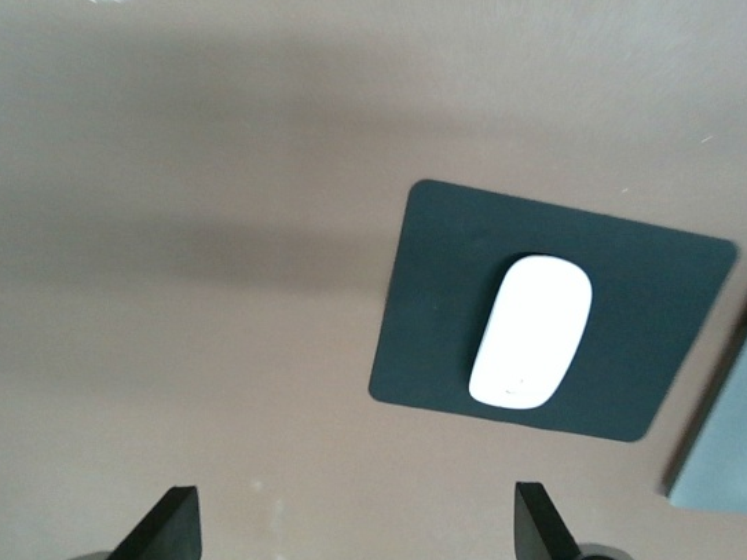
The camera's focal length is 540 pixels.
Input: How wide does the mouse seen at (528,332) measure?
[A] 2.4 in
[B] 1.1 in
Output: A
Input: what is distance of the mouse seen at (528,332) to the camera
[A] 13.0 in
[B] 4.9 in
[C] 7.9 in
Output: A
